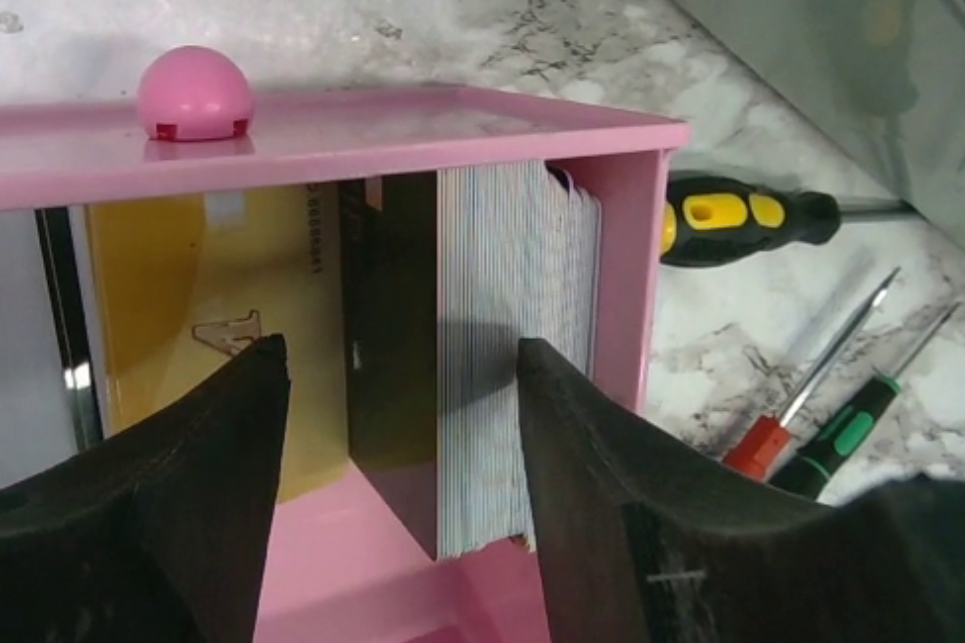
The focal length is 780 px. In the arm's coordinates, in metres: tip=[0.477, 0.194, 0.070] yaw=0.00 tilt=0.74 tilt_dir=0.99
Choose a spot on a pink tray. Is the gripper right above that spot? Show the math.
Pink tray: pixel (366, 626)
Spot straight below the gripper: (395, 353)
Gap right in the image ≈ 0.008 m (as if seen from straight overhead; perspective puts the point's pixel left of the landing spot)
Gap up in the image ≈ -0.106 m
Image right, in the arm's axes = (cos(yaw), sin(yaw)) = (cos(0.00), sin(0.00)) = (1.000, 0.000)
Image up, in the arm's axes = (-sin(yaw), cos(yaw)) = (0.000, 1.000)
Move = gap right × image right + gap up × image up = 0.008 × (1.000, 0.000) + (-0.106) × (0.000, 1.000) = (0.008, -0.106) m
Goal = tip + move = (0.477, 0.194) + (0.008, -0.106) = (0.485, 0.088) m
Distance to move = √(0.008² + (-0.106)²) = 0.106 m
Lined up (within 0.02 m)? 0.106 ≥ 0.02, so no
